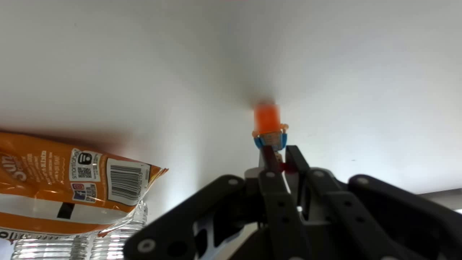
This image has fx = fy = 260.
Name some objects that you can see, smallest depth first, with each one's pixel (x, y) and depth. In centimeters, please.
orange snack bag: [267, 117], 17.7 cm
orange snack bag: [49, 189], 20.6 cm

